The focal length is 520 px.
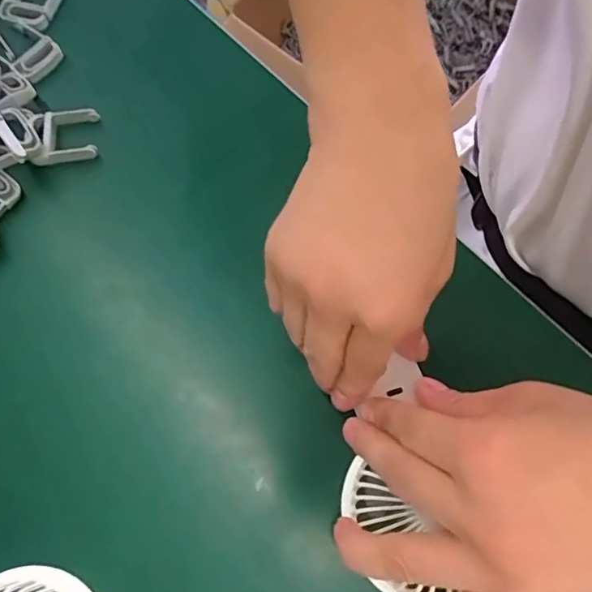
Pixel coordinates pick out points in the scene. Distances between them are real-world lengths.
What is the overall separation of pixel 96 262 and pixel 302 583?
302 millimetres

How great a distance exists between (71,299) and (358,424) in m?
0.247

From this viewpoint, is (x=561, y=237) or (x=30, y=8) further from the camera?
(x=30, y=8)

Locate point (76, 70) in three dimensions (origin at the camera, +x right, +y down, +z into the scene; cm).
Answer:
(-17.3, -17.7, 40.7)

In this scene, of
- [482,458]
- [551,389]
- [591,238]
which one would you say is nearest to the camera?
[482,458]

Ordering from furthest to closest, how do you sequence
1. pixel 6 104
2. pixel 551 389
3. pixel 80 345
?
pixel 80 345 → pixel 6 104 → pixel 551 389

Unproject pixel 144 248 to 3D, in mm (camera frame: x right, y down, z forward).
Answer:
(-122, -38, 417)

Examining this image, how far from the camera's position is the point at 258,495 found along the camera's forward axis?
464mm

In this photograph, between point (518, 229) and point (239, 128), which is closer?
point (518, 229)

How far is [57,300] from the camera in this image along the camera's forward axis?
0.383 metres

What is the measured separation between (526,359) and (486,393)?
14.0 centimetres

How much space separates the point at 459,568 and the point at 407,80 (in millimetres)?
199

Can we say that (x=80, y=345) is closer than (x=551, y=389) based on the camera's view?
No

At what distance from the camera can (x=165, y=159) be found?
16.01 inches

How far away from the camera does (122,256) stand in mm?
405

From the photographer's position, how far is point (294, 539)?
0.445m

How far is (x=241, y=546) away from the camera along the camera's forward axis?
0.434m

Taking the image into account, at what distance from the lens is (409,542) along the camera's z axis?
0.213 metres

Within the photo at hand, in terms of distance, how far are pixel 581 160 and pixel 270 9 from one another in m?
1.126

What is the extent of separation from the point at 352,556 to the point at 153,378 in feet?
0.868

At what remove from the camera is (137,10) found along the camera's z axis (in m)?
0.428

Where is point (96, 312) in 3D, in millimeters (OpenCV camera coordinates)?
(-156, 13, 404)

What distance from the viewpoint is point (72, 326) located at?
39.4 cm
